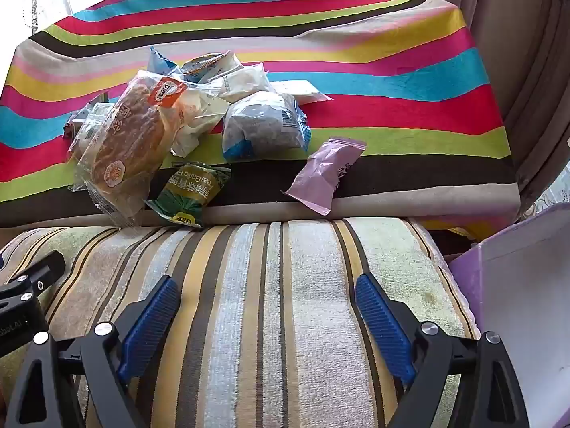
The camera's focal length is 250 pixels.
1. To get the striped plush cushion at (249,287) onto the blue-white bag at (261,126), is the required image direction down or up? Return JSON.
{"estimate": "up"}
2. With the green pea packet at (189,195) as the fixed target, is the striped plush cushion at (249,287) moved down or up in the image? Return JSON.
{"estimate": "up"}
3. Express, in the camera's frame, the shift needed to bring the lilac packet at (324,172) to the location of the green pea packet at (189,195): left/right, up/down, forward/back. Report lengths in cm. Round it. Positive means right and up and forward. Return JSON.
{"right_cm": -10, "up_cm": -2, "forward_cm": 0}
4. So to get the green pea packet at (189,195) to the striped plush cushion at (249,287), are we moving it closer to the camera or farther from the camera? Return JSON.
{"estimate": "closer"}
